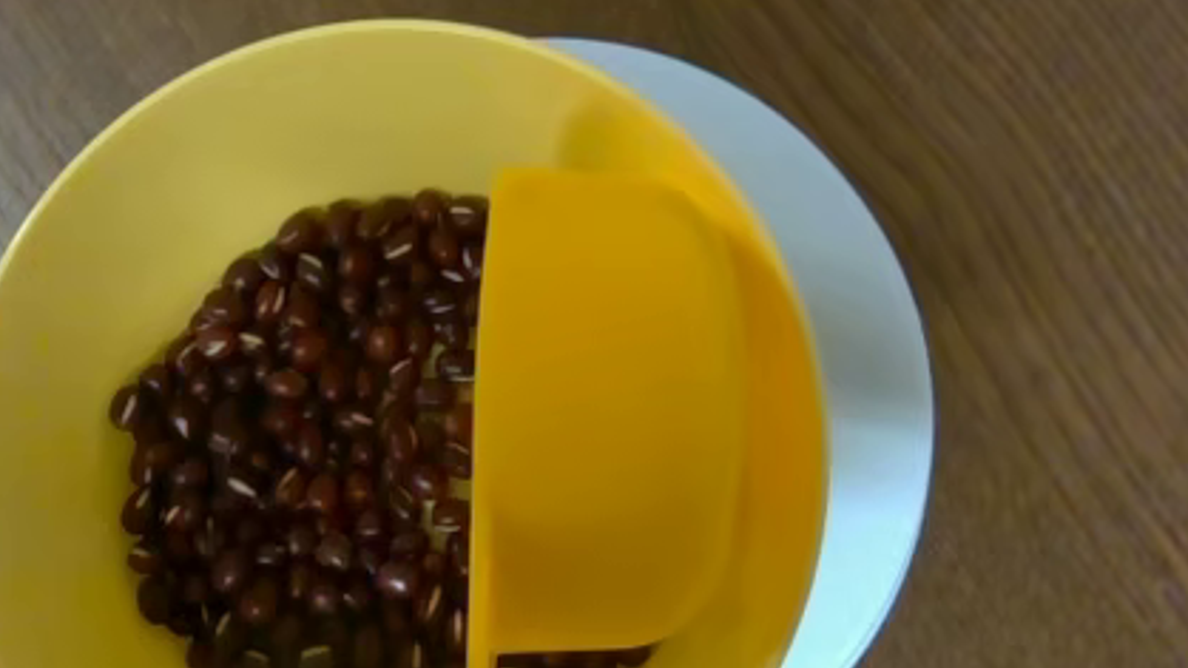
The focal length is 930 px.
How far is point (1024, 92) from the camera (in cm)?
20.5
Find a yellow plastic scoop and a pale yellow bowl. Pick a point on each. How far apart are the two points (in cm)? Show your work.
Yellow plastic scoop: at (606, 476), depth ~ 11.4 cm
Pale yellow bowl: at (379, 106), depth ~ 13.9 cm
Gap across the image ~ 6.3 cm
Depth gap = 13.9 - 11.4 = 2.5 cm
Total distance = sqrt(gap across the image**2 + depth gap**2) = sqrt(6.3**2 + 2.5**2) = 6.8 cm
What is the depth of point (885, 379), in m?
0.16
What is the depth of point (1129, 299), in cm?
19.6
